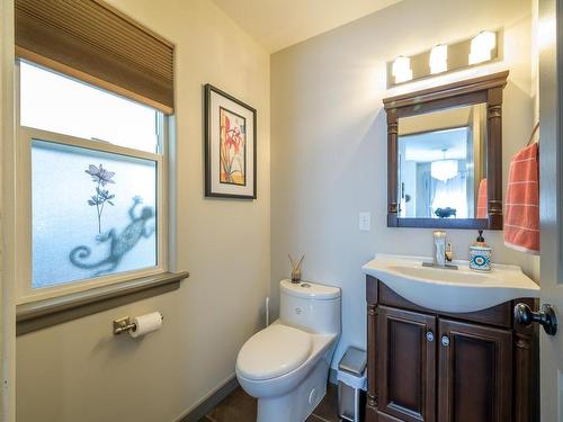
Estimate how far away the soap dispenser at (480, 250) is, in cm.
130.6
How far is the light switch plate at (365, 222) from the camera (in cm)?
172.2
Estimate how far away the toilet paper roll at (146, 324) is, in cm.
117.2
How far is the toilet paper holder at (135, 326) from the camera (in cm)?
114.4
